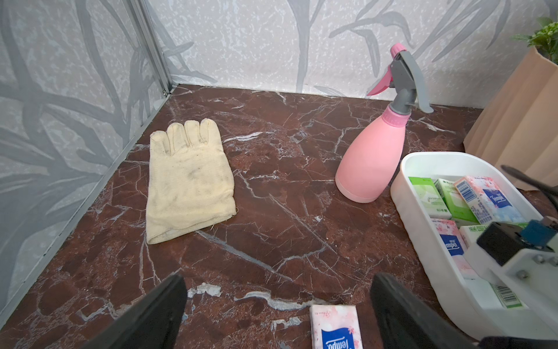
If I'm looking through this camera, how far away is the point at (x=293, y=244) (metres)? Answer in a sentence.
The camera is separated from the point at (x=293, y=244) by 0.293 metres.
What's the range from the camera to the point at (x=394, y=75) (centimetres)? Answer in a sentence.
The estimated depth of the point at (x=394, y=75) from the camera is 24.5 centimetres.
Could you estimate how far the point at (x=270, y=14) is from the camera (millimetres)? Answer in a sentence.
Relative to the camera, the point at (x=270, y=14) sits at a depth of 457 millimetres.
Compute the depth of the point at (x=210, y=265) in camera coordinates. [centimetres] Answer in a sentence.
The estimated depth of the point at (x=210, y=265) from the camera is 27.0 centimetres.
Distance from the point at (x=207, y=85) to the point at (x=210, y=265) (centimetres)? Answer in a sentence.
Between the point at (x=210, y=265) and the point at (x=207, y=85), the distance is 45.9 centimetres.
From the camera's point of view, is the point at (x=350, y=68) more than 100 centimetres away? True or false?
False
